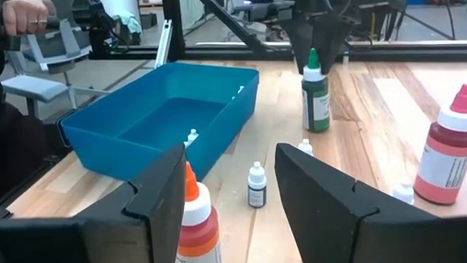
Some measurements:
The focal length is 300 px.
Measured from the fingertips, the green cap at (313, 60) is 12.4 inches away.
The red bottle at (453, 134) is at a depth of 10.3 inches.
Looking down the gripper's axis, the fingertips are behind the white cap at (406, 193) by 4.8 inches.
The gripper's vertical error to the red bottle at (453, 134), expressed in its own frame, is 2.5 inches down.
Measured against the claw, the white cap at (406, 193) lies right.
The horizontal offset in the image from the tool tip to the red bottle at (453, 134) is 8.4 inches right.
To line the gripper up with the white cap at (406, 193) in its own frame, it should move 6.8 inches right and 4.4 inches down.
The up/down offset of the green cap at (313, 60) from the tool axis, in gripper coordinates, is 1.1 inches down.
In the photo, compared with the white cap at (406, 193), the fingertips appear higher.
